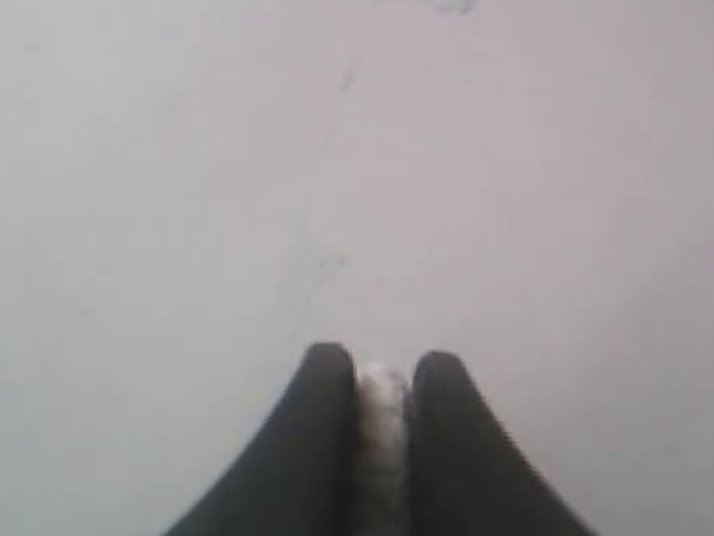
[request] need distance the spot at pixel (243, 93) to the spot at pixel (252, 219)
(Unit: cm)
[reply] 2.5
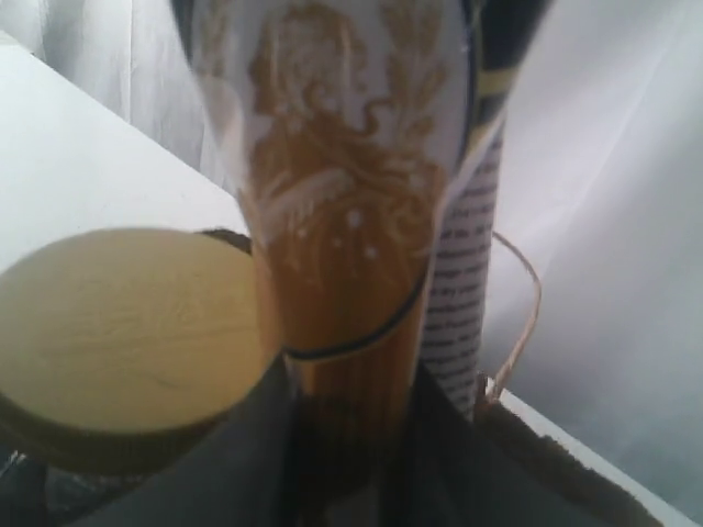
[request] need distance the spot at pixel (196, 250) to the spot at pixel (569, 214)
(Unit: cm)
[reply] 47.9
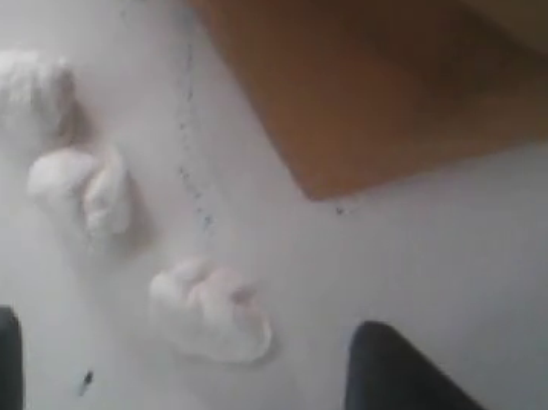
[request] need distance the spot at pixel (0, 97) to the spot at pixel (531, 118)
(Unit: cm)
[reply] 10.3
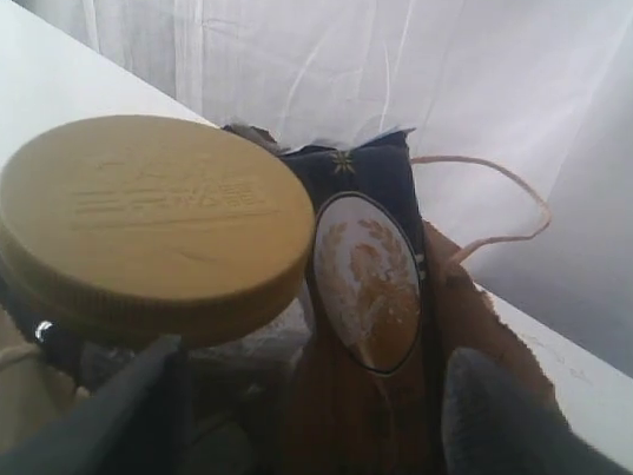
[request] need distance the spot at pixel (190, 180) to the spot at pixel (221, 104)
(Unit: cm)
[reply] 77.0
